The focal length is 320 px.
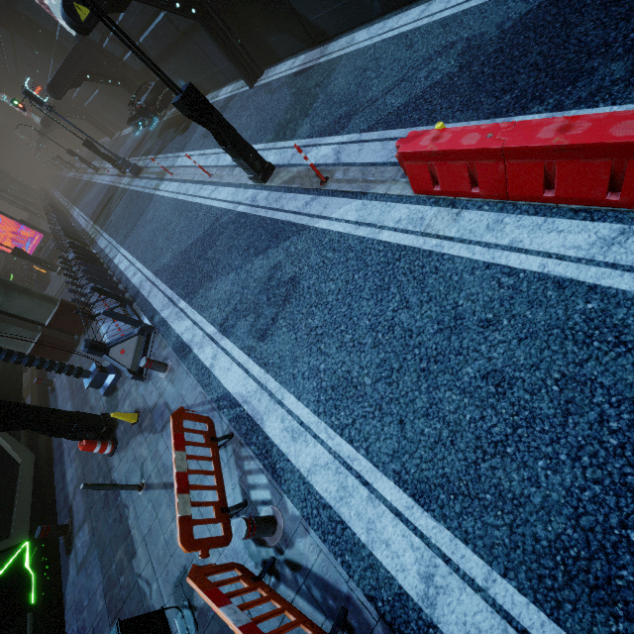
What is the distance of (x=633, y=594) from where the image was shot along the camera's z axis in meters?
2.26

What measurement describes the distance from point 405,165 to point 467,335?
2607mm

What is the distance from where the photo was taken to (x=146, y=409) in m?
7.30

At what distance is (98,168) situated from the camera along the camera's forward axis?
28719 millimetres

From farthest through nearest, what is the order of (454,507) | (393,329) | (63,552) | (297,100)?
(297,100) → (63,552) → (393,329) → (454,507)

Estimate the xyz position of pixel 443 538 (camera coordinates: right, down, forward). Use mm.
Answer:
(1215, 2129, 3049)

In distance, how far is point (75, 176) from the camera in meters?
40.2

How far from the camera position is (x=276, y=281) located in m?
6.25

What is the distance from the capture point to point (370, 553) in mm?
3369

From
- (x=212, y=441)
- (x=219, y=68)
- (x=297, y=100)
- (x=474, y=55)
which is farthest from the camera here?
(x=219, y=68)

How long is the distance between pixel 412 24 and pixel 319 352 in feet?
25.0

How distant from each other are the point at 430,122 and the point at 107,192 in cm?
2367

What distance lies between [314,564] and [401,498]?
4.39 feet

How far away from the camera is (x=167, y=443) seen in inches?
248

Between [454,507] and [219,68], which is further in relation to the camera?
[219,68]

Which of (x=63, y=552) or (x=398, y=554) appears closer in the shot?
(x=398, y=554)

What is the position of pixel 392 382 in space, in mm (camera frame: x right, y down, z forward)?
(952, 827, 3980)

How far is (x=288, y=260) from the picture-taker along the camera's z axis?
6.30m

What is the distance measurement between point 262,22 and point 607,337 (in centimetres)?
1280

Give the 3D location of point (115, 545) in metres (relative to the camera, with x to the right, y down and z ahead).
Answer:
(-3.82, 4.32, 6.00)

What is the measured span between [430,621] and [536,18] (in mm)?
8064

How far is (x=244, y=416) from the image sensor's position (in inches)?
209

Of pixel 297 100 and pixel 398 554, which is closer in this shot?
pixel 398 554
